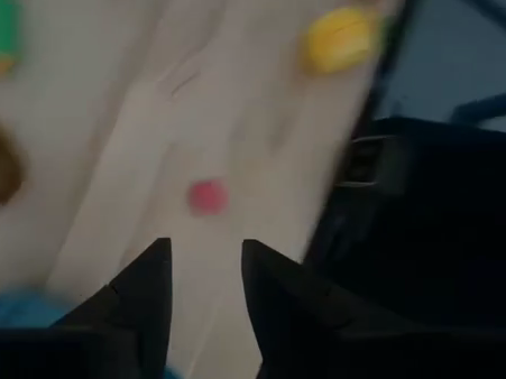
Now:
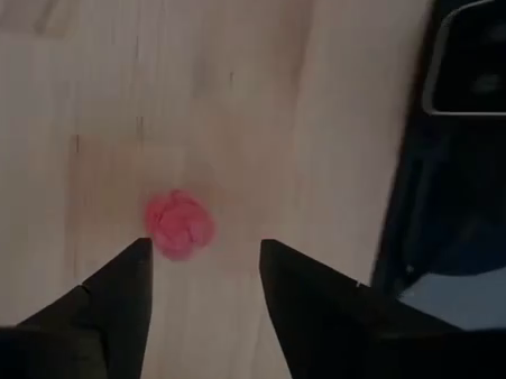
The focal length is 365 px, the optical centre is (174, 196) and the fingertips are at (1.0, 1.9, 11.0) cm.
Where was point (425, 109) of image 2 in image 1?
[341, 179]
